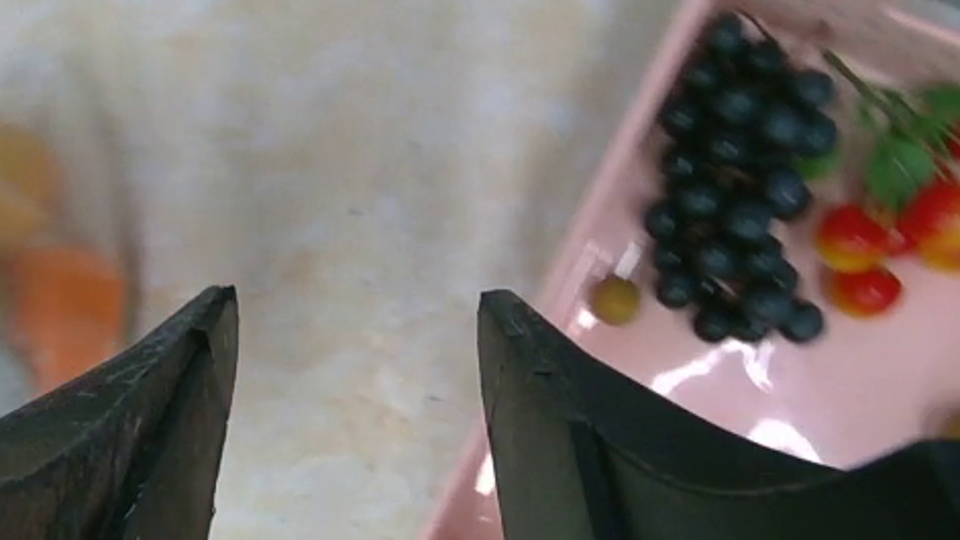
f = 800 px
* **forward TCP travel left to the pink basket at x=901, y=7:** 15.9 centimetres.
* **side shift to align with the pink basket at x=901, y=7:** 19.8 centimetres to the right.
